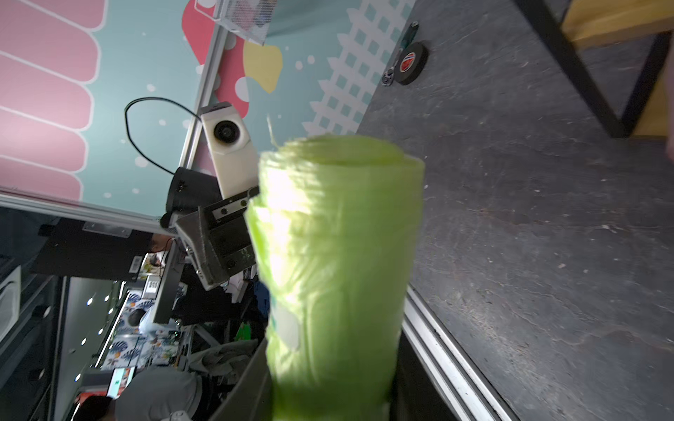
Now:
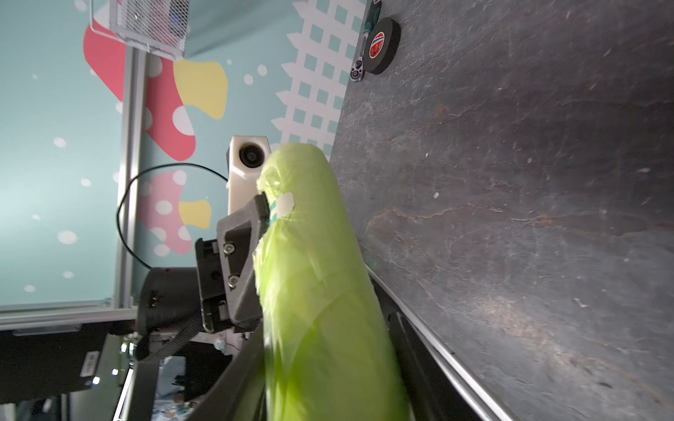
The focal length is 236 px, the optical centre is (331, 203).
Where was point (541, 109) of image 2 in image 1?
[500, 143]
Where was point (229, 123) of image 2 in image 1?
[276, 98]
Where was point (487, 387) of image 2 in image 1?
[429, 308]
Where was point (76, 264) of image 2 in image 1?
[143, 184]
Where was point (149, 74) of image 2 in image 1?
[225, 47]
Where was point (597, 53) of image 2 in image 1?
[535, 117]
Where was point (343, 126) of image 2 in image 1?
[368, 119]
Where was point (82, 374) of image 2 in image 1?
[130, 270]
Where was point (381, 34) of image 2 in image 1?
[413, 54]
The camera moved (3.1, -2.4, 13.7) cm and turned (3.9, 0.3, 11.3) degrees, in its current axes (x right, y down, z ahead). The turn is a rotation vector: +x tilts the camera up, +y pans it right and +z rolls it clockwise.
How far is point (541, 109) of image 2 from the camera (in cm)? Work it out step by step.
In image 1: (500, 143)
Lens distortion: small
Without the rotation = (500, 143) rotated by (-3.9, -0.3, -11.3) degrees = (482, 129)
Parallax in x = 482 - 541 = -59 px
Pixels from centre = 482 - 331 = 151 px
Depth = (focal length * move right - pixels from centre * move ahead) / parallax = (236 * 3.1 - 151 * 13.7) / (-59) = (731.6 - 2068.7) / (-59) = -1337.1 / (-59) = 22.7 cm
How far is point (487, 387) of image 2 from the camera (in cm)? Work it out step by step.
In image 1: (429, 308)
Lens distortion: small, but non-square pixels can throw off triangulation
Estimated depth ~ 24.5 cm
